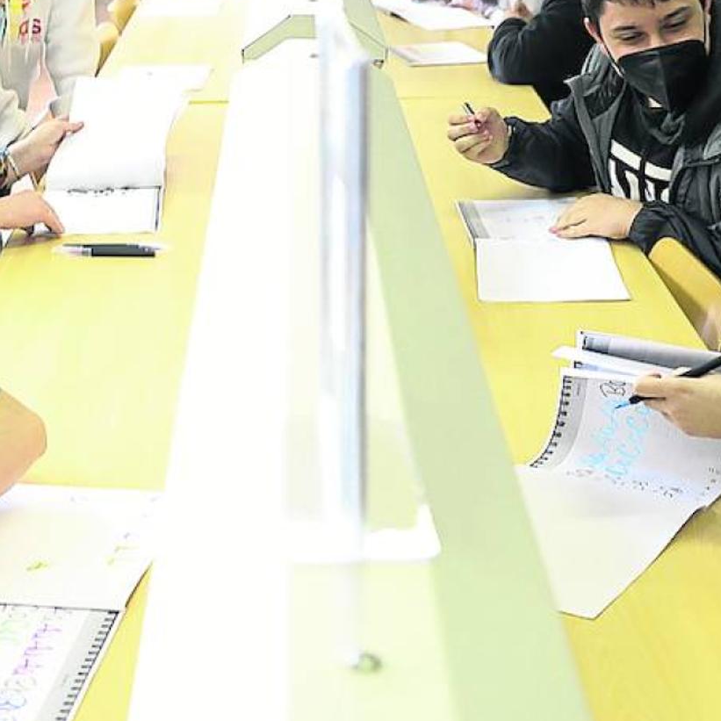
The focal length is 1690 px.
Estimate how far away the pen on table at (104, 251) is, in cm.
269.3
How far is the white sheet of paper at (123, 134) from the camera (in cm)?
310.0
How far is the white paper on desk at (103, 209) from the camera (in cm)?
291.0
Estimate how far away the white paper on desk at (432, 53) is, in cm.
426.2
